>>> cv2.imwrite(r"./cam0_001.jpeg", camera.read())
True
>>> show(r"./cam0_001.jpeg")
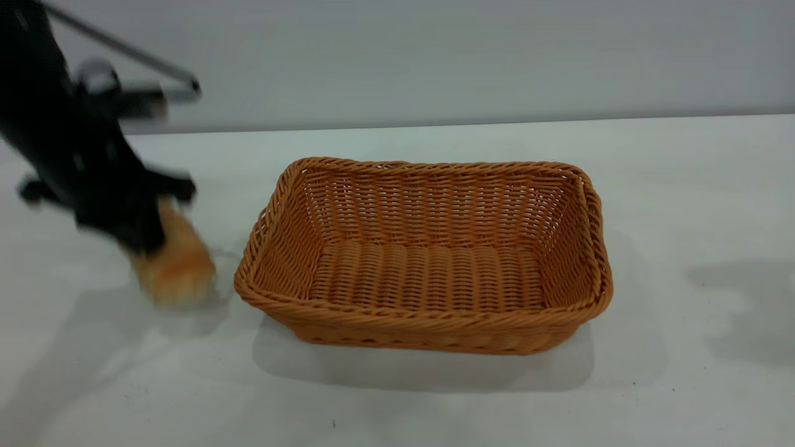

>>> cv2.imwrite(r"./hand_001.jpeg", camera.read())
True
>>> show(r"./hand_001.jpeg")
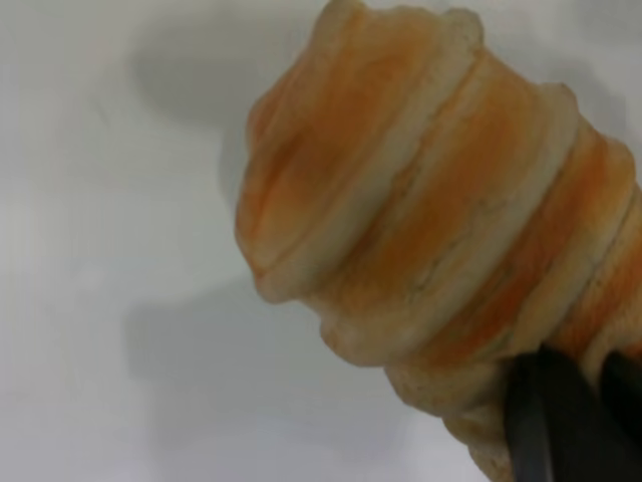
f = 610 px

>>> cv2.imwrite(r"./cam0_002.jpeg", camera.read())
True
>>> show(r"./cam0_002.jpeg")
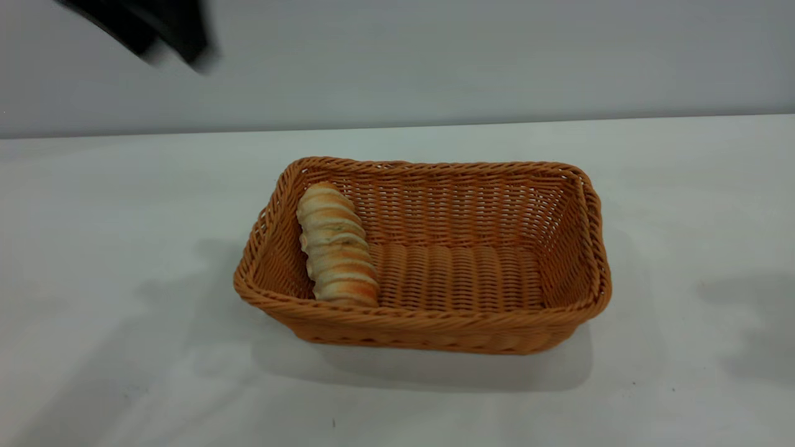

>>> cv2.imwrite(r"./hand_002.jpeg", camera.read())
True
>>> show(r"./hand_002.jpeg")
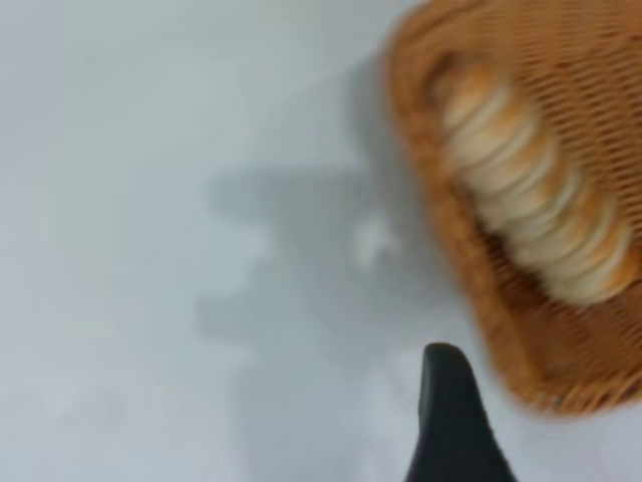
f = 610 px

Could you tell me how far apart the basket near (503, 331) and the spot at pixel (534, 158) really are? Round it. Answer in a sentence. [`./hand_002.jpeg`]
Between the basket near (503, 331) and the spot at pixel (534, 158), the distance is 9 cm.
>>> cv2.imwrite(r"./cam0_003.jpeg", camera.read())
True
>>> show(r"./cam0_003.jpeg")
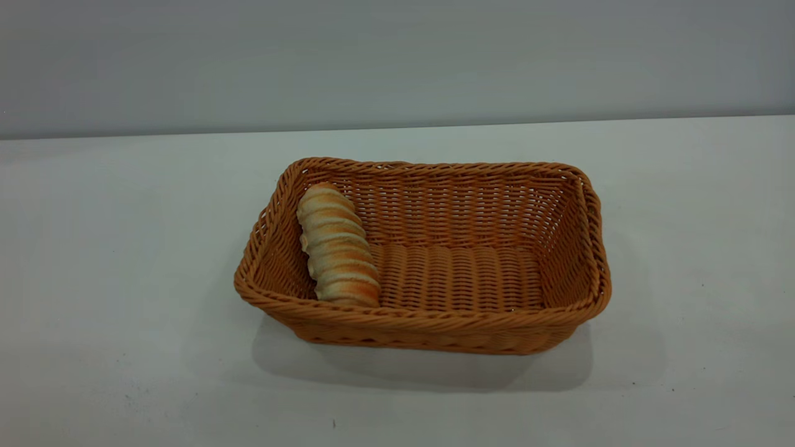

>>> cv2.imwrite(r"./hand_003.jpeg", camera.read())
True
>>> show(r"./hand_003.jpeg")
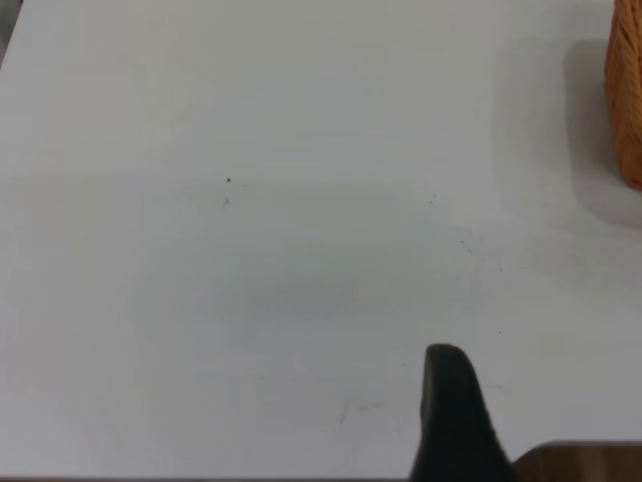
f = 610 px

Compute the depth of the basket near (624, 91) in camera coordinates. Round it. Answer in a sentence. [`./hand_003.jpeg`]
The z-distance from the camera to the basket near (624, 91) is 48 cm.
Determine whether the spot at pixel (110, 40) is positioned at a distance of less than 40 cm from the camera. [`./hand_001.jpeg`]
Yep
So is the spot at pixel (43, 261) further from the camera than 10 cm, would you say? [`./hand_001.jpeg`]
Yep
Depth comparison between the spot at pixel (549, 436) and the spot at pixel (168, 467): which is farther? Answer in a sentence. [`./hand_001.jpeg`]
Looking at the spot at pixel (549, 436) and the spot at pixel (168, 467), the one further back is the spot at pixel (168, 467).
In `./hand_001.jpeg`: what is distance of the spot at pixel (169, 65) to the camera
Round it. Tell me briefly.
The depth of the spot at pixel (169, 65) is 18 cm.
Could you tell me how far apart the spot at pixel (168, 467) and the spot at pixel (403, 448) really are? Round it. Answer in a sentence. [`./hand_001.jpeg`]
The segment joining the spot at pixel (168, 467) and the spot at pixel (403, 448) has a length of 8 cm.
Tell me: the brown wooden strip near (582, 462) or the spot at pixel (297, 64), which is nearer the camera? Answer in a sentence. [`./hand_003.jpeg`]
Looking at the brown wooden strip near (582, 462) and the spot at pixel (297, 64), the camera sits closer to the brown wooden strip near (582, 462).
